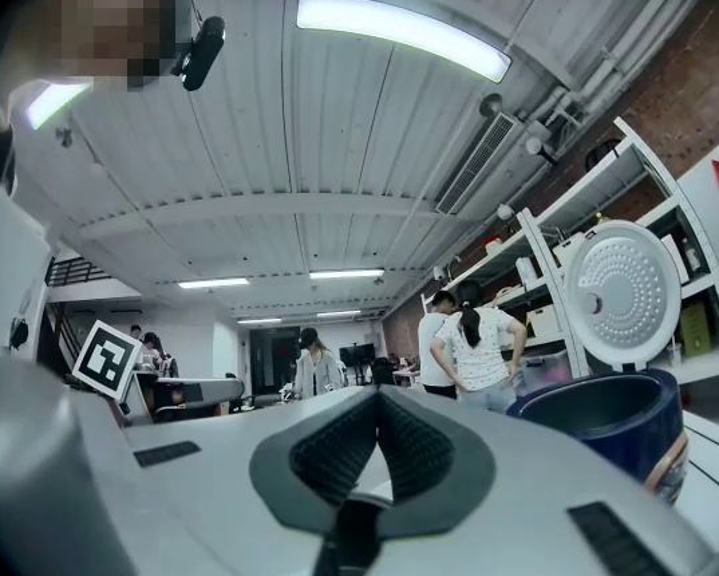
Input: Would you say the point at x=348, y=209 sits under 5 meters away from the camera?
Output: yes
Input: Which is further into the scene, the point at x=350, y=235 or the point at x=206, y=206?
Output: the point at x=350, y=235
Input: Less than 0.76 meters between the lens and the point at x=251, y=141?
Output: no
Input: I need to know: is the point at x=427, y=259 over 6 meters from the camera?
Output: no
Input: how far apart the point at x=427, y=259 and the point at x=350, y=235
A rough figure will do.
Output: 1.8 meters
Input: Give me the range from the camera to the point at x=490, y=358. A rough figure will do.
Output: 1.1 meters
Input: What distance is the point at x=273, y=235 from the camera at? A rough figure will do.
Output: 2.7 meters
